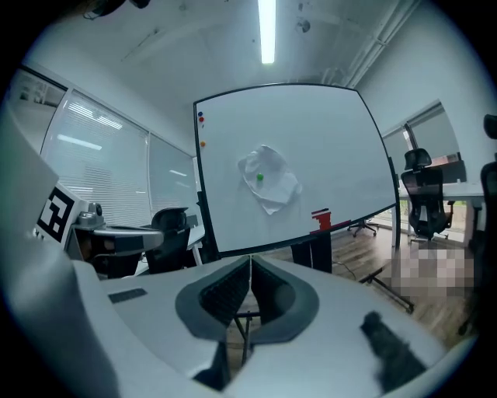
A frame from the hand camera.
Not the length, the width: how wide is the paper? 20.0 cm
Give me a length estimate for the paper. 29.3 cm
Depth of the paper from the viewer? 52.0 cm
